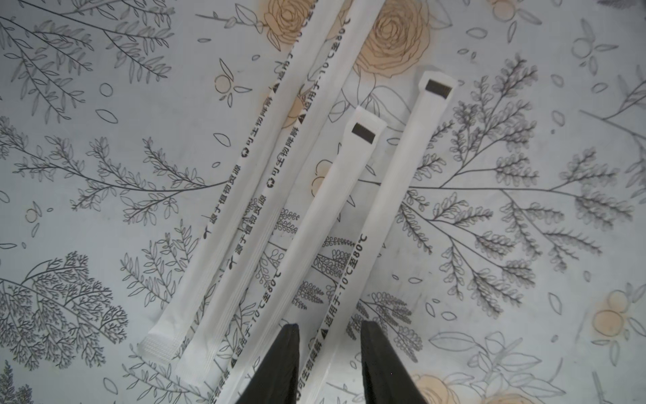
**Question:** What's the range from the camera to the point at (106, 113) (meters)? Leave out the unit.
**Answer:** 0.104

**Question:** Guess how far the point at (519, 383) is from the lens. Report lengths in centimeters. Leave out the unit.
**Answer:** 10.0

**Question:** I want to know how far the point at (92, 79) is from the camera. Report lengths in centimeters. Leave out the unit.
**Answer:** 10.3

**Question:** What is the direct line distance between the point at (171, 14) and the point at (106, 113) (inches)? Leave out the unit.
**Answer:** 2.0

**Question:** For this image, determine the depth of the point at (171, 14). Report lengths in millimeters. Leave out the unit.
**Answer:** 101

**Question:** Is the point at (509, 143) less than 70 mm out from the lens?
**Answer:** no

